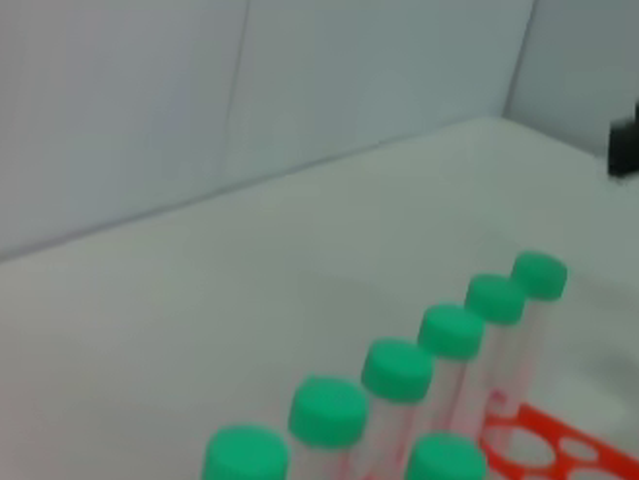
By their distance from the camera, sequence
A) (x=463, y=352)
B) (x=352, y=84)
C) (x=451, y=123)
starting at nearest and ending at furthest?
(x=463, y=352), (x=352, y=84), (x=451, y=123)

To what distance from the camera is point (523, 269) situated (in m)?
0.43

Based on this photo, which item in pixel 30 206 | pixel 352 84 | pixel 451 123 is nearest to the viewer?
pixel 30 206

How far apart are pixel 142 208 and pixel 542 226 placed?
0.28 metres

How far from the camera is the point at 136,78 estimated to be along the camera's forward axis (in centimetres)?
63.0

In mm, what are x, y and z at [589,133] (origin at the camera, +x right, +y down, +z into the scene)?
(231, -92, 999)

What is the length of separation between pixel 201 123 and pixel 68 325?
17.5cm

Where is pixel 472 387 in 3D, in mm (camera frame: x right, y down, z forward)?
(54, 52, 413)

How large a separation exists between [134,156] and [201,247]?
0.200 ft

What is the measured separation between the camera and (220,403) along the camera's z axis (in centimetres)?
52.6

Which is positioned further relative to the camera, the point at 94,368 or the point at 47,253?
the point at 47,253

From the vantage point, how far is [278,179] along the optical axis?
2.546ft

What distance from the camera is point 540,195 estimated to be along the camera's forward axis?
861 mm

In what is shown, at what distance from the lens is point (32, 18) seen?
0.56 meters

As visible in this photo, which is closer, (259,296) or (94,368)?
(94,368)

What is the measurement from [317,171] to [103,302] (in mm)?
254

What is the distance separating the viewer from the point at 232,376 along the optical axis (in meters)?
0.55

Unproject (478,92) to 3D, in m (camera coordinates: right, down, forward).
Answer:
(0.133, -0.124, 0.980)

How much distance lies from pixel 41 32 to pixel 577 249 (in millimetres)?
385

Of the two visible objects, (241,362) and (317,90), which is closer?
(241,362)

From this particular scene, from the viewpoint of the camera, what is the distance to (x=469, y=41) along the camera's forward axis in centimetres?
92.8

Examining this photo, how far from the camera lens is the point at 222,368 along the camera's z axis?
553 millimetres

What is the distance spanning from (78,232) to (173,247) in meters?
0.05
